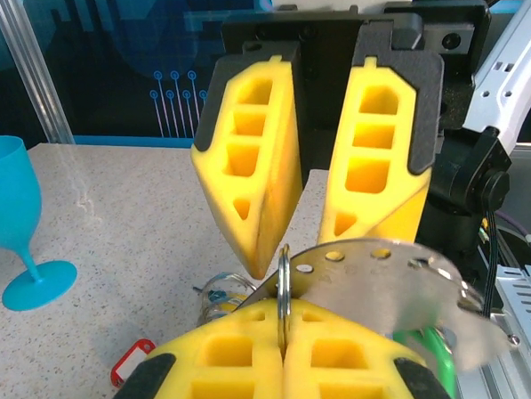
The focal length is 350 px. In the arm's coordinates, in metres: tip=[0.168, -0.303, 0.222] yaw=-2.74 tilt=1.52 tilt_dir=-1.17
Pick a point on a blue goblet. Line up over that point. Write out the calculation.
Blue goblet: at (44, 281)
Going straight down, the gripper lands at: (283, 320)
Offset right in the picture ≈ -0.283 m
Offset up in the picture ≈ 0.221 m
Picture right, in the arm's axes = (cos(yaw), sin(yaw)) = (cos(-2.74), sin(-2.74)) = (-0.920, -0.391)
Picture up, in the arm's axes = (-sin(yaw), cos(yaw)) = (0.391, -0.920)
Move = offset right × picture right + offset up × picture up = -0.283 × (-0.920, -0.391) + 0.221 × (0.391, -0.920) = (0.347, -0.093) m
Target = tip + move = (0.168, -0.303) + (0.347, -0.093) = (0.515, -0.396) m
Length of the move = √(0.347² + (-0.093)²) = 0.359 m
Already lined up (within 0.02 m)? 0.359 ≥ 0.02, so no
